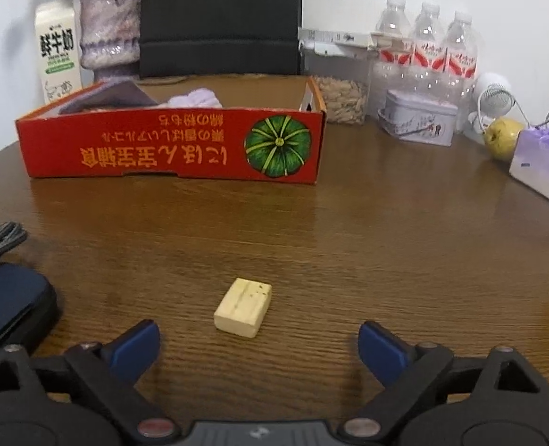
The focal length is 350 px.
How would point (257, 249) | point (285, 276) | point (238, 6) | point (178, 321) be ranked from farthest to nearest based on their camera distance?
point (238, 6) > point (257, 249) > point (285, 276) > point (178, 321)

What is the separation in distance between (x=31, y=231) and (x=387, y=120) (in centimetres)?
48.2

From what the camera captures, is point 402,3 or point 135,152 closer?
point 135,152

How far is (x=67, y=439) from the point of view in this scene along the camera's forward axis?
0.043 meters

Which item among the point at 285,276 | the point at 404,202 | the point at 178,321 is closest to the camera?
the point at 178,321

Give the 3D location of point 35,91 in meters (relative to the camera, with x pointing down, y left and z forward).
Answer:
(-0.321, 0.560, 0.647)

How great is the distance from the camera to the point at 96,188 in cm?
31.2

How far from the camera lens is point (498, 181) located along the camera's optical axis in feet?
1.267

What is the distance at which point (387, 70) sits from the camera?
1.687 feet

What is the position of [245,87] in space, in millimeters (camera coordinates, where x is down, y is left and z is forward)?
(-200, 41, 490)

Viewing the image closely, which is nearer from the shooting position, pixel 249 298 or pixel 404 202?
pixel 249 298

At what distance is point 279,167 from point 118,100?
0.212 meters

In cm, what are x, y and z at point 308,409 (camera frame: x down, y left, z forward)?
(8.1, -1.5, 13.7)

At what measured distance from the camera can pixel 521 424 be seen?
4.6 cm

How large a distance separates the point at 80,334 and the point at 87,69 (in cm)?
51.8

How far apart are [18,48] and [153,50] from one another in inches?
17.59

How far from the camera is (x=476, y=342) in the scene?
170 mm

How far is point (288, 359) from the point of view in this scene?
0.527 feet

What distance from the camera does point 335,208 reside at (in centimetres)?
29.2

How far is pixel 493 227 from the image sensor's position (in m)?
0.283

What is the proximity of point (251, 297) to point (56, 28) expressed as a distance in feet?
1.839

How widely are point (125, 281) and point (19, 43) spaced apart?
78.9 cm

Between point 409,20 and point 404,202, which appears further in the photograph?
point 409,20
